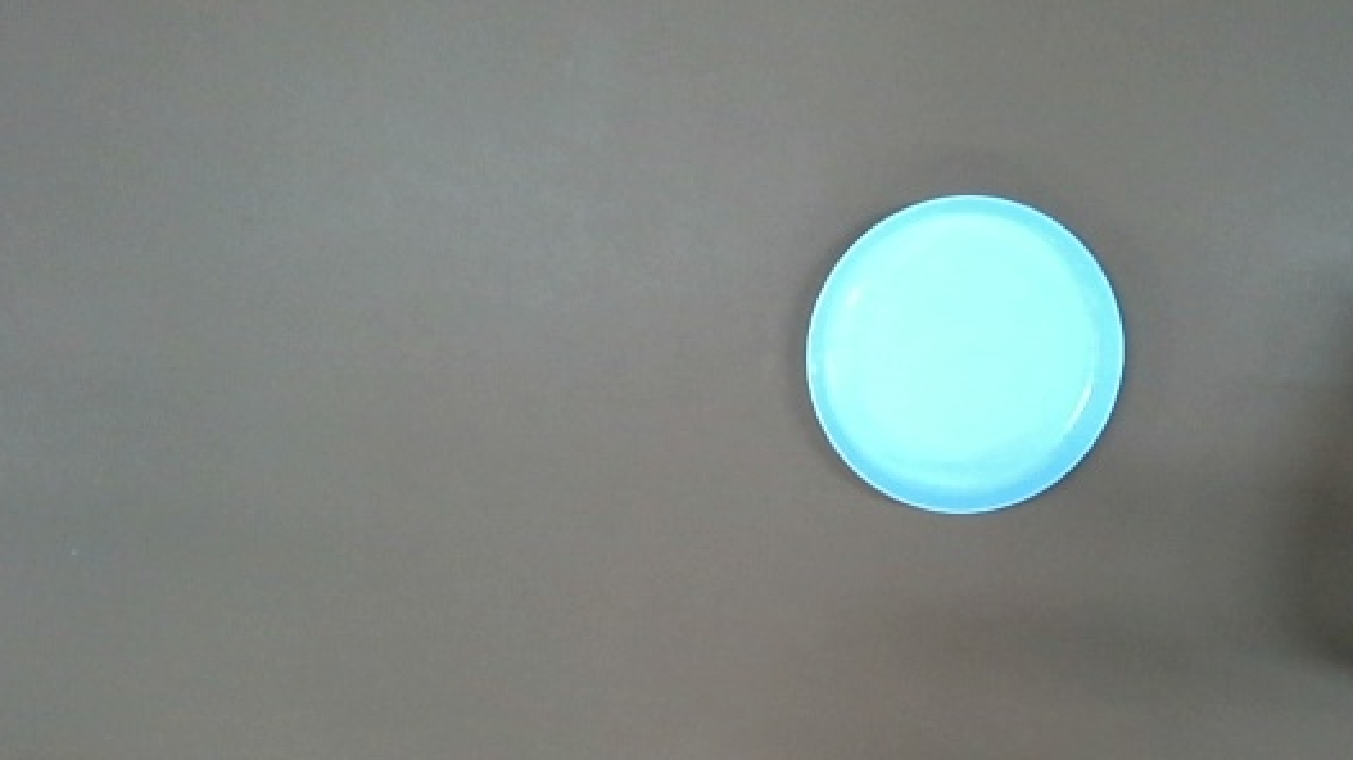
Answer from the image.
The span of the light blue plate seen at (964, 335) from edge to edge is 18.6 centimeters.
